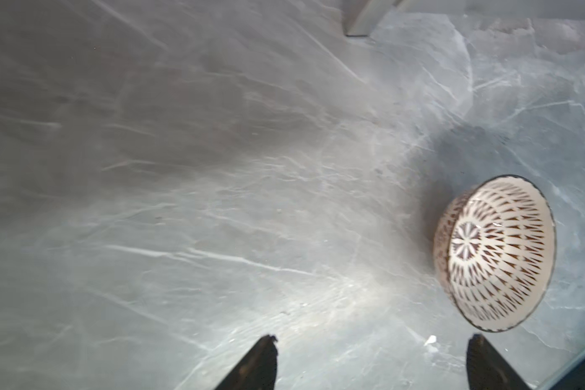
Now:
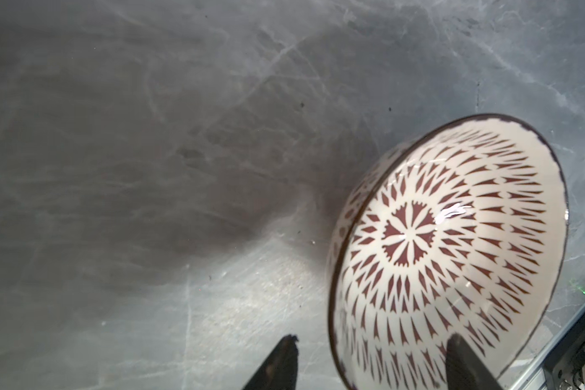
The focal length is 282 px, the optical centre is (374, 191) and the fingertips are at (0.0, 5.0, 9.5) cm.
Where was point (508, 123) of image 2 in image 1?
[525, 182]
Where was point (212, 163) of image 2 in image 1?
[385, 178]
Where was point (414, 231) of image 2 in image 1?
[469, 240]
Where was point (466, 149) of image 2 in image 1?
[503, 195]
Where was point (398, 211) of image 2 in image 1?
[462, 225]
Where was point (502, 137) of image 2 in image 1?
[523, 190]
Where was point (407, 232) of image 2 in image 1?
[465, 239]
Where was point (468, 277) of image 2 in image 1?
[497, 275]
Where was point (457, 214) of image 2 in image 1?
[493, 236]
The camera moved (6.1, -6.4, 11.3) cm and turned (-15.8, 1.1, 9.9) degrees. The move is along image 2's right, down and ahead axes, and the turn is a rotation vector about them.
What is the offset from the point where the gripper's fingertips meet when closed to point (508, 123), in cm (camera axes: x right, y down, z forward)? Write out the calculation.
Same point in image 1: (525, 182)
Lens distortion: small
Corrected for the turn = (525, 182) rotated by (15.8, -1.1, -9.9) degrees = (516, 75)
Parallax in y = 75 - 123 = -48 px
Pixels from centre = 75 - 191 = -116 px
Depth = (focal length * move down - pixels from centre * move ahead) / parallax = (282 * (-6.4) - (-116) * 11.3) / (-48) = (-1804.8 - (-1310.8)) / (-48) = -494 / (-48) = 10.3 cm
Right of the camera ~ 4.8 cm
Down from the camera ~ -2.3 cm
From the fingertips = (right, down, depth) - fingertips = (4.8, -2.3, 10.3) - (0.0, 5.0, 9.5) = (4.8, -7.3, 0.8) cm
Between the fingers? no
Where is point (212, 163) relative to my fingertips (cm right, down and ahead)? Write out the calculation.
Same point in image 1: (385, 178)
Lens distortion: small
Corrected for the turn = (385, 178) rotated by (15.8, -1.1, -9.9) degrees = (371, 96)
Parallax in x = 371 - 212 = 159 px
Pixels from centre = 371 - 374 = -3 px
Depth = (focal length * move right - pixels from centre * move ahead) / parallax = (282 * 6.1 - (-3) * 11.3) / 159 = (1720.2 - (-33.9)) / 159 = 1754.1 / 159 = 11.0 cm
Right of the camera = (x - centre x) * depth / focal length = (212 - 374) * 11.0 / 282 = -6.3 cm
Down from the camera = (y - centre y) * depth / focal length = (163 - 191) * 11.0 / 282 = -1.1 cm
From the fingertips = (right, down, depth) - fingertips = (-6.3, -1.1, 11.0) - (0.0, 5.0, 9.5) = (-6.3, -6.1, 1.5) cm
Between the fingers? no
